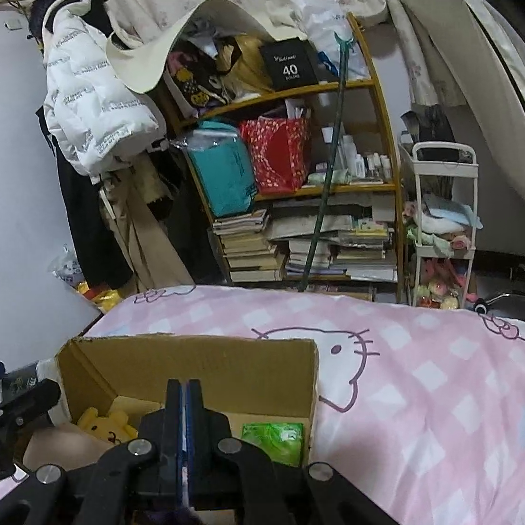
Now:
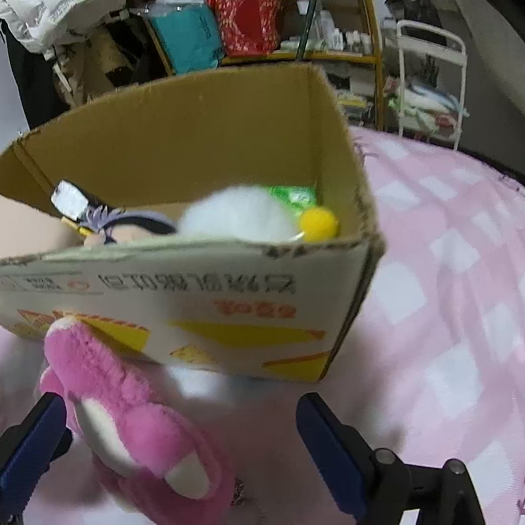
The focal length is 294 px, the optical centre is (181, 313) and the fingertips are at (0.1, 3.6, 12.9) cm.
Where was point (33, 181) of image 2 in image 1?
[90, 377]
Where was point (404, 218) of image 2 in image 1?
[386, 427]
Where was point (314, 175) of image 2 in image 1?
[308, 412]
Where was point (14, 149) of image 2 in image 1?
[69, 346]
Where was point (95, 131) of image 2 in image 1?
[141, 355]
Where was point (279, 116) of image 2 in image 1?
[285, 372]
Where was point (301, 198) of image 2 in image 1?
[289, 436]
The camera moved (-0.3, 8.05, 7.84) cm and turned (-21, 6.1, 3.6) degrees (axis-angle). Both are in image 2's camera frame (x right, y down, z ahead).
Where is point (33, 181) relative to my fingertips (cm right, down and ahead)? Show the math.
Match in image 1: (90, 377)
Lens distortion: too large to triangulate
Depth ≈ 22.6 cm
Right of the camera ≈ -13.6 cm
Down from the camera ≈ -12.2 cm
From the fingertips = (right, down, depth) - fingertips = (-13.6, -12.2, 22.6) - (0.1, 3.6, 12.9) = (-13.7, -15.8, 9.7) cm
Would the fingertips close on that exact spot? no
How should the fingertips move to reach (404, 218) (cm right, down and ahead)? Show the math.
Match in image 1: (386, 427)
Lens distortion: too large to triangulate
Depth ≈ 16.8 cm
Right of the camera ≈ 17.2 cm
Down from the camera ≈ -7.3 cm
From the fingertips = (right, down, depth) - fingertips = (17.2, -7.3, 16.8) - (0.1, 3.6, 12.9) = (17.1, -10.9, 3.9) cm
Would the fingertips close on that exact spot? no
